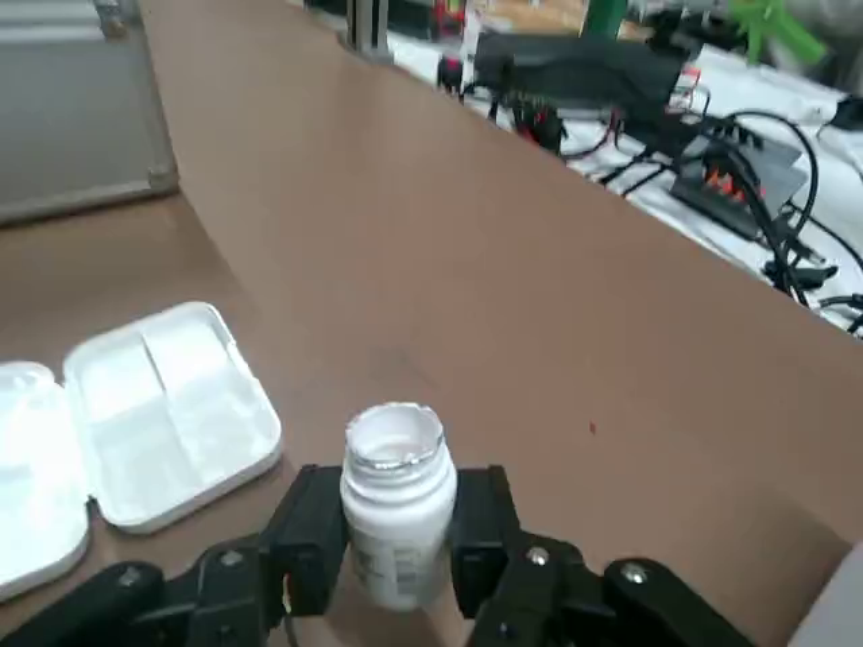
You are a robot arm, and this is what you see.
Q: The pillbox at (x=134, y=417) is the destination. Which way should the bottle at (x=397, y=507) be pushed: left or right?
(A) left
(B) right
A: A
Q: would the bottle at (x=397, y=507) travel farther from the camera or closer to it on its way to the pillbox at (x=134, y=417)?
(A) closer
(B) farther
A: B
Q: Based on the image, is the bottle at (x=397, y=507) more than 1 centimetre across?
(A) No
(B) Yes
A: B
